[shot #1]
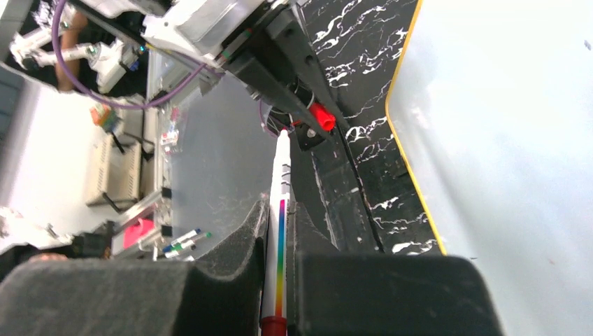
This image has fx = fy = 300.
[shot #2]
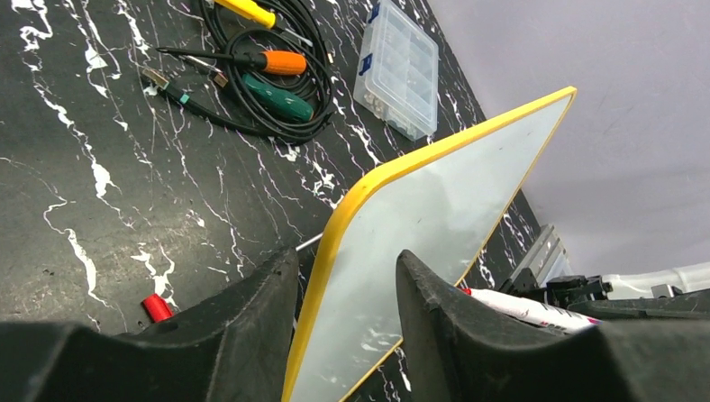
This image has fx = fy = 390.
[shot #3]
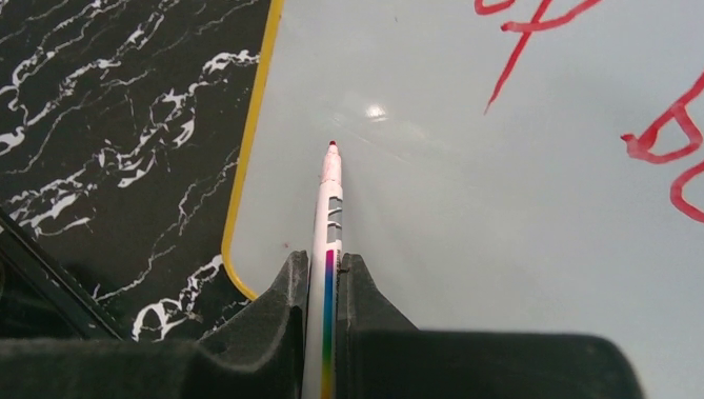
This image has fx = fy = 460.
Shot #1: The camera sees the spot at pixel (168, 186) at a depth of 83.2 cm.
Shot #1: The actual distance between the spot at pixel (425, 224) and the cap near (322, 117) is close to 22.7 cm.
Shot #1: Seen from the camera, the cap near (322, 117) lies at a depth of 27.6 cm.
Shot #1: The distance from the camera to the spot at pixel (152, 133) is 251.2 cm.
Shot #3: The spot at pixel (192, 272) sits 32.3 cm from the camera.
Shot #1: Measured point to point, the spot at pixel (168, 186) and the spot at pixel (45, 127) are 186.2 cm apart.
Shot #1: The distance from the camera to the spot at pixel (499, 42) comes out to 22.1 cm.
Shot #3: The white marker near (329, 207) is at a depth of 16.5 cm.
